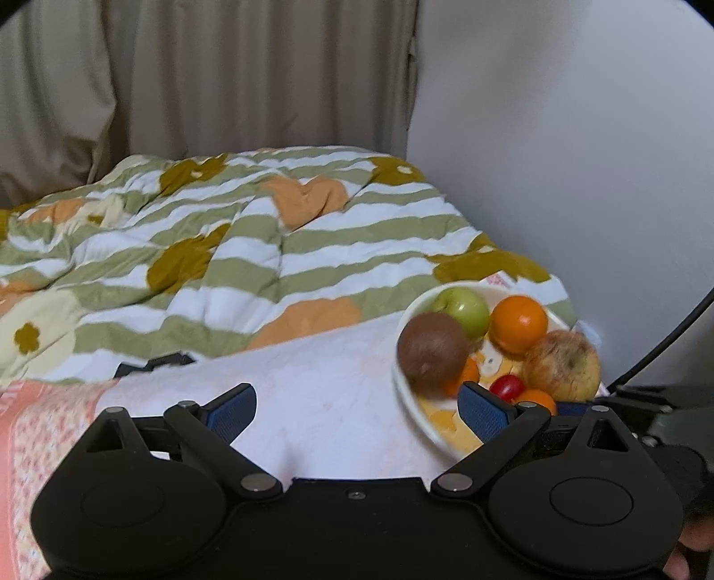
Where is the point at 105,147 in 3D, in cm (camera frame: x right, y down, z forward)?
(-87.2, -56.8, 80.6)

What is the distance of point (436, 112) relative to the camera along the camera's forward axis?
100.3cm

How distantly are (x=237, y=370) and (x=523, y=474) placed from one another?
25.8 cm

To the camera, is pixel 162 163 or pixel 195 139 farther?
pixel 195 139

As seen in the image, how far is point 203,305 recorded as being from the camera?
49.0cm

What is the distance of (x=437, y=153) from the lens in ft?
3.539

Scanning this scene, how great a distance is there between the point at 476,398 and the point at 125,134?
4.356 feet

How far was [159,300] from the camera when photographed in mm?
546

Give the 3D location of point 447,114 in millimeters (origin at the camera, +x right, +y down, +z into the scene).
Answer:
(306, -663, 957)

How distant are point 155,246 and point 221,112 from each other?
70.3 centimetres

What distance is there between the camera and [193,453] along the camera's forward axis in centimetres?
7.2

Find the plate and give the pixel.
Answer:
[414,401]

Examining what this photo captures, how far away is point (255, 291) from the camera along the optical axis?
0.550 meters

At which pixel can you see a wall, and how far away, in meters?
(557, 156), 0.649 meters

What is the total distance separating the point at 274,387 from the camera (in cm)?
25.9

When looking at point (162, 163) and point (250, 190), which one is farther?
point (162, 163)

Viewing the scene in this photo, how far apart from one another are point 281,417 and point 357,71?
1.311 meters

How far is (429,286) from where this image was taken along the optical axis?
545mm
